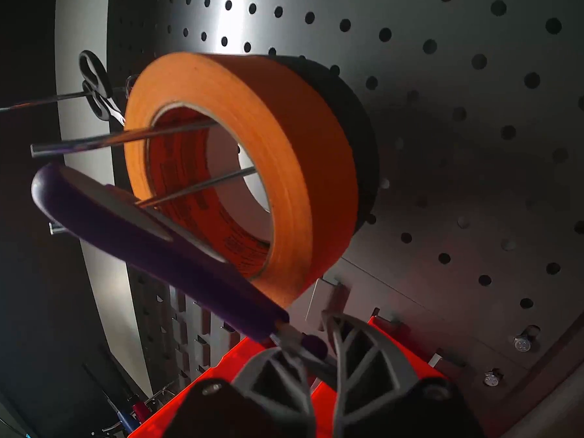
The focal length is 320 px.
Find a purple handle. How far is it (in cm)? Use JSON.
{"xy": [89, 209], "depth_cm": 7.9}
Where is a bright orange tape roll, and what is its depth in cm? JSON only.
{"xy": [277, 117], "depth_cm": 10.3}
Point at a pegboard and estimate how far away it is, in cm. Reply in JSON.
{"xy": [532, 68], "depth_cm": 12.5}
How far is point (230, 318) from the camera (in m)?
0.103
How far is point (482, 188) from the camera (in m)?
0.157
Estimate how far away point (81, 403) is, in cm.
75.7
